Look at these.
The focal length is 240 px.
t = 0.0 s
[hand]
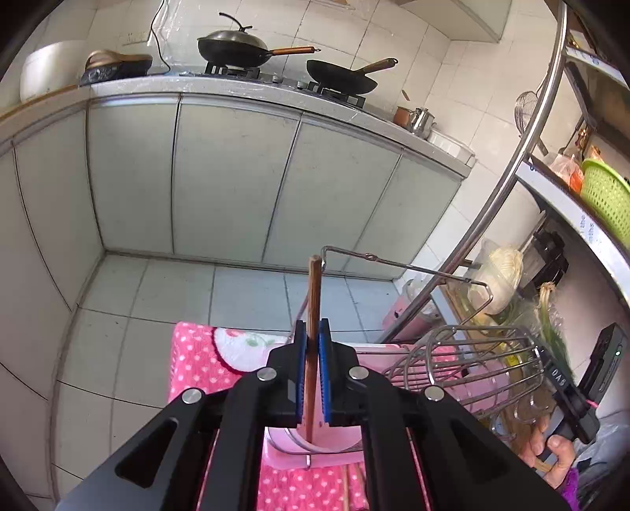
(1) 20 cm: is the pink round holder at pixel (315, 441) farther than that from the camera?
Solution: no
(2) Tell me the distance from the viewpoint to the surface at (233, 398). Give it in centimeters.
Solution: 7
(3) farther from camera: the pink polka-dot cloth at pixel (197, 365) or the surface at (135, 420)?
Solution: surface at (135, 420)
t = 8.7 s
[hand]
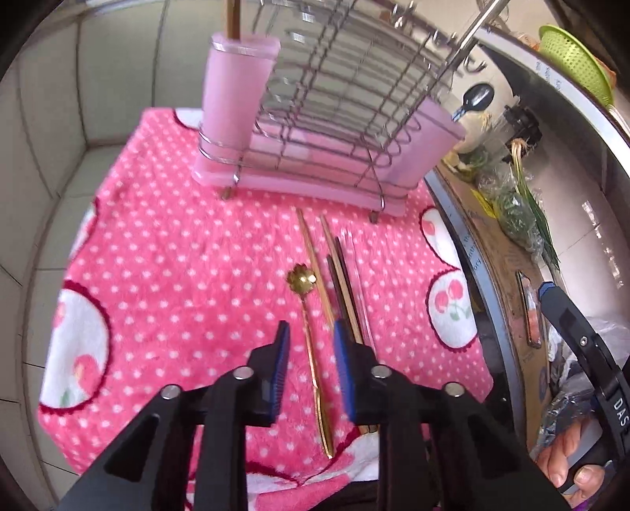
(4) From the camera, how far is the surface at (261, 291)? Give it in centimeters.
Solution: 21
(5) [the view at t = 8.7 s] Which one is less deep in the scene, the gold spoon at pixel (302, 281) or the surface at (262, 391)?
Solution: surface at (262, 391)
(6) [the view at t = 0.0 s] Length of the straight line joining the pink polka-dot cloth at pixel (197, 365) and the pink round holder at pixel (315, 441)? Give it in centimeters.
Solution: 21
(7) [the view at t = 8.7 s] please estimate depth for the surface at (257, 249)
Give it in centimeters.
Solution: 23
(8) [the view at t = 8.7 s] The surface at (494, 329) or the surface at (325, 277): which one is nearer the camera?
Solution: surface at (325, 277)
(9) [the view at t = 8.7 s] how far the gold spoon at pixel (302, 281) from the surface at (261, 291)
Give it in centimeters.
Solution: 4
